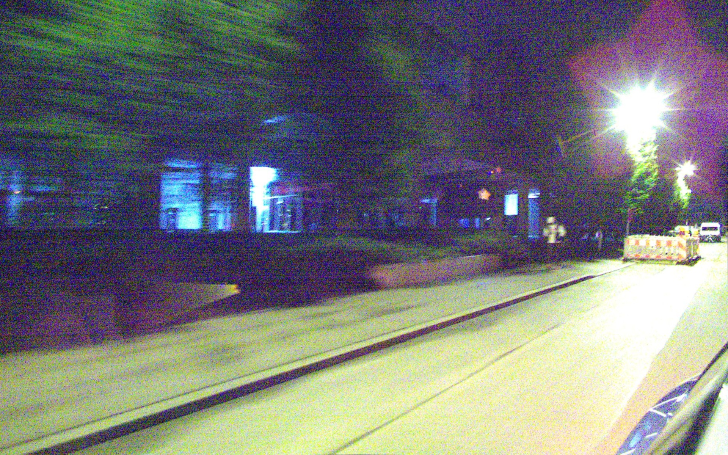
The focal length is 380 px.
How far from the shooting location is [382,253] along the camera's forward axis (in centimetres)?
916

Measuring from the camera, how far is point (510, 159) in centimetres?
2466

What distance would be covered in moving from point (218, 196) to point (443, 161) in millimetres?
23439

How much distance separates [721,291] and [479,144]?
14.3 m

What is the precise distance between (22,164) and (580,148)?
81.0 ft

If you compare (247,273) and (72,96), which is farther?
(247,273)

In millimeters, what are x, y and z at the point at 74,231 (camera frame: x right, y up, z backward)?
(-6016, -162, -7944)

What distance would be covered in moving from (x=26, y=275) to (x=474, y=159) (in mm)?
20573

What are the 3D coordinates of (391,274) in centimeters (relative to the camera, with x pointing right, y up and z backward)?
(77, -116, -886)

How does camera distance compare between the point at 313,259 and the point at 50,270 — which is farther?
the point at 313,259

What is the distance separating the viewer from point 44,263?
5210 mm

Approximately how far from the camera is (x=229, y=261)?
673 centimetres

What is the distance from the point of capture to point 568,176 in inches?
889

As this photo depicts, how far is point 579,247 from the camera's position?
882 inches

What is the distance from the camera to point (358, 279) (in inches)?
337

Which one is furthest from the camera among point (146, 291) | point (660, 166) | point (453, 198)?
point (660, 166)

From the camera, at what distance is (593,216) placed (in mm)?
22381

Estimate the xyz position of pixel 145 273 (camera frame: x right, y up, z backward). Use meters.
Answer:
(-3.32, -0.75, -5.87)

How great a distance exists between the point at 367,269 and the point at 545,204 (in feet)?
66.1

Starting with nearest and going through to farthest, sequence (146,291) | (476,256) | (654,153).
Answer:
(146,291)
(476,256)
(654,153)

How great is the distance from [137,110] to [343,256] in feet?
16.5

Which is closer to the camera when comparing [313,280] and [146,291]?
[146,291]

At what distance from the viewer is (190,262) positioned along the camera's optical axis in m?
6.24
